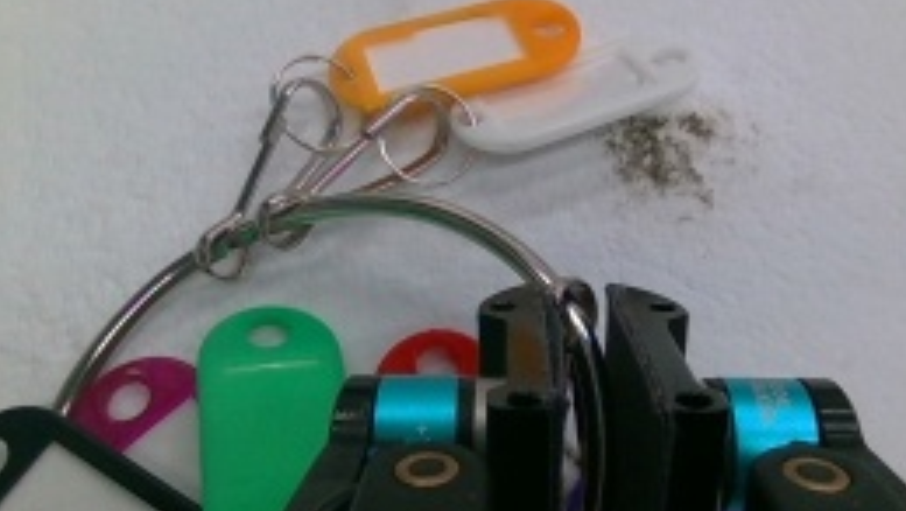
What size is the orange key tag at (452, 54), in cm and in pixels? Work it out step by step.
Actual size ≈ 4.7 cm
Edge pixels: (335, 83), (576, 24)
Apparent size = √((576 − 335)² + (83 − 24)²) = 248 px
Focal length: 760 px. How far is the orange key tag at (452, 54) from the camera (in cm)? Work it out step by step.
Depth = focal length × actual size / apparent size = 760 × 4.7 / 248 = 14.4 cm
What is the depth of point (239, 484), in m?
0.089
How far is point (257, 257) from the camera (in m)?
0.131
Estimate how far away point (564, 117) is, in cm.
14.1
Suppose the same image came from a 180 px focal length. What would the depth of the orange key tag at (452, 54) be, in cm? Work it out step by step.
Depth = focal length × actual size / apparent size = 180 × 4.7 / 248 = 3.4 cm
